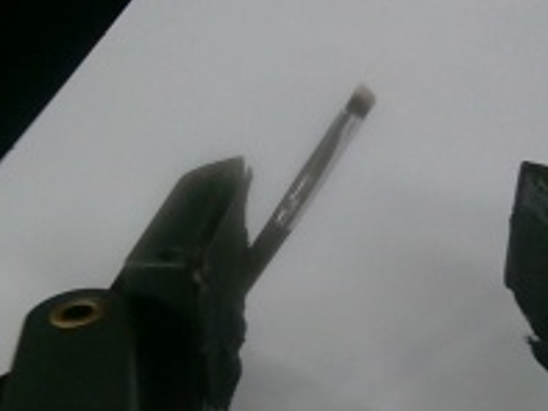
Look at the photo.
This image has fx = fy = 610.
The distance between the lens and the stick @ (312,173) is 13.1 in.
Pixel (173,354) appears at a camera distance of 3.0 in.
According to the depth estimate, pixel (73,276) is 14.6 in from the camera.
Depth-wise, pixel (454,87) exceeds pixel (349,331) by 1.9 in.
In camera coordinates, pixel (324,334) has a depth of 10.8 in.
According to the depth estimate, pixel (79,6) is 43.5 in from the camera.
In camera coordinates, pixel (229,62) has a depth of 16.6 in.
